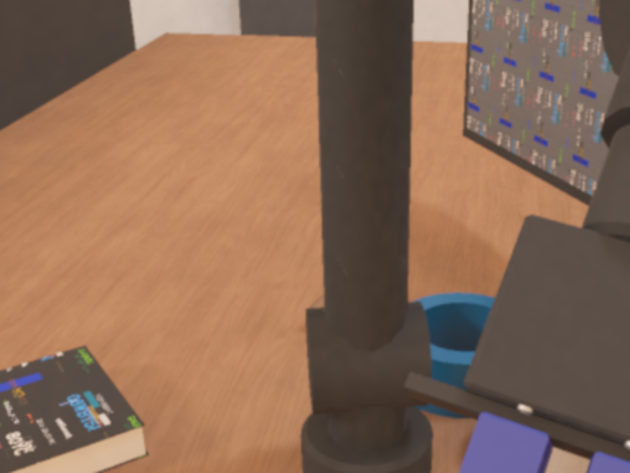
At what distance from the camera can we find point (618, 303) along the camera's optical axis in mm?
279

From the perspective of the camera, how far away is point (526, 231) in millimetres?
297

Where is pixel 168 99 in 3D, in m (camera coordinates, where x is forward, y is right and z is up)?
(1.461, -0.230, 0.216)

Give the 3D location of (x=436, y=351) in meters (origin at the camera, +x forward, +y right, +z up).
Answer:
(0.656, 0.090, -0.085)

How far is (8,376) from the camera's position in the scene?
2.255ft

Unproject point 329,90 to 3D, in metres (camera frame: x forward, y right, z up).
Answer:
(0.482, 0.008, 0.077)

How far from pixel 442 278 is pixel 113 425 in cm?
36.7

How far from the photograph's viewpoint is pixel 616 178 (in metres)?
0.29

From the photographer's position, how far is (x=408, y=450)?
57.2cm

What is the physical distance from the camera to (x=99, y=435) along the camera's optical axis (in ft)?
2.02

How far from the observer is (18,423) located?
63.2cm

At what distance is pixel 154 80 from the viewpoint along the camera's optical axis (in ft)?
5.15

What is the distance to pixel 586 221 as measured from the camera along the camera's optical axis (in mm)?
299
